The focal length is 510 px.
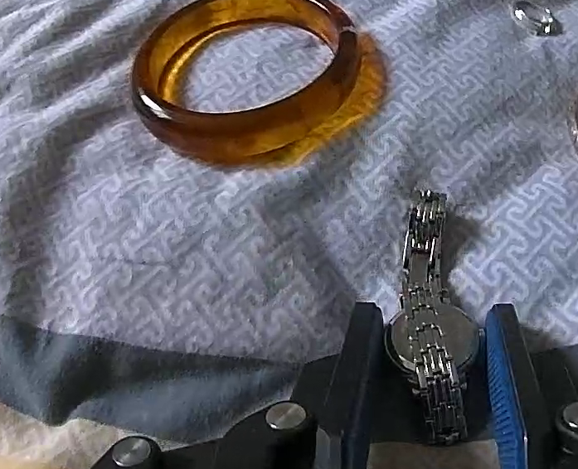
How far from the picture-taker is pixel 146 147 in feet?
0.481

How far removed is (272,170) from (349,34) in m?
0.053

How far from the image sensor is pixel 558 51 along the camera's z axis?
0.164 meters

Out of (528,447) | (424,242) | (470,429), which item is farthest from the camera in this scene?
(424,242)

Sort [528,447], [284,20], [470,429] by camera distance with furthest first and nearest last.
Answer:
[284,20] → [470,429] → [528,447]

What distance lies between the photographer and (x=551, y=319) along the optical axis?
0.373 feet

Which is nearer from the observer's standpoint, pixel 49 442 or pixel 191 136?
pixel 49 442

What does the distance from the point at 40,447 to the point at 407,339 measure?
9.2 cm

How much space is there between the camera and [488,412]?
105 mm

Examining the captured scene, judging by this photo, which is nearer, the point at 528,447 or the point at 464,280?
the point at 528,447

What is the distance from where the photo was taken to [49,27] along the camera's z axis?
0.567 feet

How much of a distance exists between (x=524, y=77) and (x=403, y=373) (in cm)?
11.1

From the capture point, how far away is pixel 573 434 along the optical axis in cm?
6.7

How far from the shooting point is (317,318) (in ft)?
0.392

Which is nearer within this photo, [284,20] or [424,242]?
[424,242]

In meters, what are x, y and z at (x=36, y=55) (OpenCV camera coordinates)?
(-0.097, -0.061, 0.165)

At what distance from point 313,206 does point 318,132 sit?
0.080 ft

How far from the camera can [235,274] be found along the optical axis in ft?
0.414

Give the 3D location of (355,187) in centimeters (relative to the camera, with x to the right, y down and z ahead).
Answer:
(1.8, -1.3, 13.6)

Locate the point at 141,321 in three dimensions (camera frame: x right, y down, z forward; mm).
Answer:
(-37, 21, 121)

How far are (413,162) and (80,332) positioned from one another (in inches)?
3.97

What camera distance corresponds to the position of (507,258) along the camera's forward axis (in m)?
0.123

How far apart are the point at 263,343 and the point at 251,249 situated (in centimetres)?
2.5
